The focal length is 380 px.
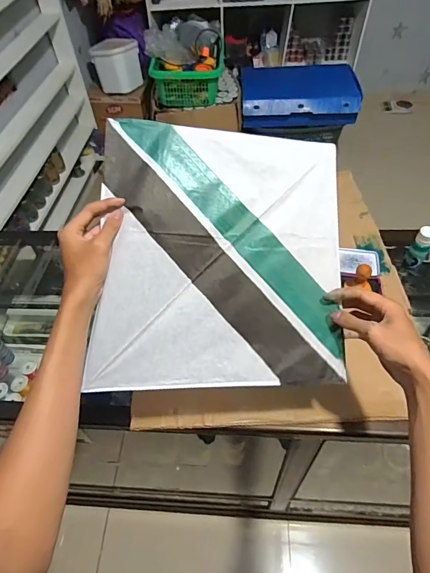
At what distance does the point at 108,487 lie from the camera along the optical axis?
1.077 m

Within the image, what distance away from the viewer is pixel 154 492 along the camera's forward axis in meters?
1.120

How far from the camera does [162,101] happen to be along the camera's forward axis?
200.6 cm

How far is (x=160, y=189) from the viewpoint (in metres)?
0.502

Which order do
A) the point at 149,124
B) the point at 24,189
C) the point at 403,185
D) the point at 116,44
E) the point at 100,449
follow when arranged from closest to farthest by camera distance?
the point at 149,124 → the point at 100,449 → the point at 24,189 → the point at 116,44 → the point at 403,185

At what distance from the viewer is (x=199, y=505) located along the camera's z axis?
3.858 feet

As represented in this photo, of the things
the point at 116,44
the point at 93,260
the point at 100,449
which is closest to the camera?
the point at 93,260

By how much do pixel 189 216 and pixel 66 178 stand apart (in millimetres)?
1656

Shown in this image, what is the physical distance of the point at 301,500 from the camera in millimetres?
1150

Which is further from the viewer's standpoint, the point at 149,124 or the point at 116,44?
the point at 116,44

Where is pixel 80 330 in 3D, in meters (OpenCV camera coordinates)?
(-0.162, 0.051, 0.461)

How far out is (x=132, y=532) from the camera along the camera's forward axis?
1.344 m

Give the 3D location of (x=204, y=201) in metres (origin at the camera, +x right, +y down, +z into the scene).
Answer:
(-0.014, -0.117, 0.514)

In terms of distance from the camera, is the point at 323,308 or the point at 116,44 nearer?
the point at 323,308

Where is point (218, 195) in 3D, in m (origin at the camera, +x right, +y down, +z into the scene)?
(0.004, -0.126, 0.516)

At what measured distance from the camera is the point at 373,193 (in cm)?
257.6

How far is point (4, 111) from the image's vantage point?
1.528 metres

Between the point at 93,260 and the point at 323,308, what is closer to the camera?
the point at 93,260

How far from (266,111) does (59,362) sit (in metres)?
2.016

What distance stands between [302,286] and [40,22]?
1929 mm

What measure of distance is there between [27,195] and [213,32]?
1376 millimetres

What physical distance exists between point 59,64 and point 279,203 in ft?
6.293

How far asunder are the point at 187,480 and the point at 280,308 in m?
0.829
